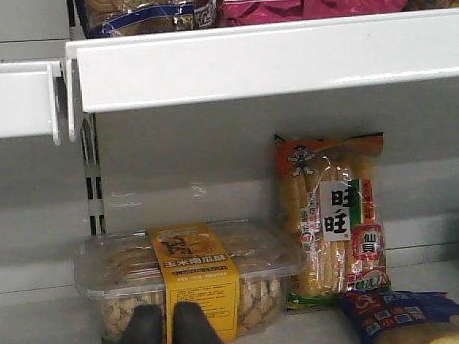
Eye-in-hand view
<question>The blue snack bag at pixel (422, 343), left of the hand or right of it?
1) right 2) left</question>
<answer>1</answer>
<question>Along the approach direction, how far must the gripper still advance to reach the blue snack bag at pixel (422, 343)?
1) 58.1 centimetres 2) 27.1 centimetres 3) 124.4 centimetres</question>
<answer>2</answer>
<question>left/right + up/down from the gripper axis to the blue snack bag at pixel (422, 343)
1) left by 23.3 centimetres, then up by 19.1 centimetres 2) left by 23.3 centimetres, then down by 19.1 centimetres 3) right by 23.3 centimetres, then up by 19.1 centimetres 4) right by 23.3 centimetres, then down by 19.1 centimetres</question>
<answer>4</answer>
